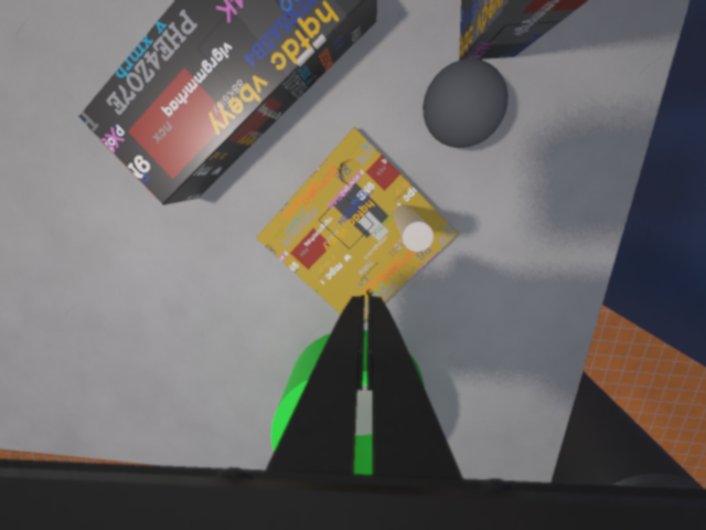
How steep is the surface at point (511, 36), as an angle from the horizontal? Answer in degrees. 90°
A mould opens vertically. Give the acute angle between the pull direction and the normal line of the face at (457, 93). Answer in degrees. 24°
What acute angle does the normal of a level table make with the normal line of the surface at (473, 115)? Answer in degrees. 21°
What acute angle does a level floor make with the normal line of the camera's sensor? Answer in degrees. 74°
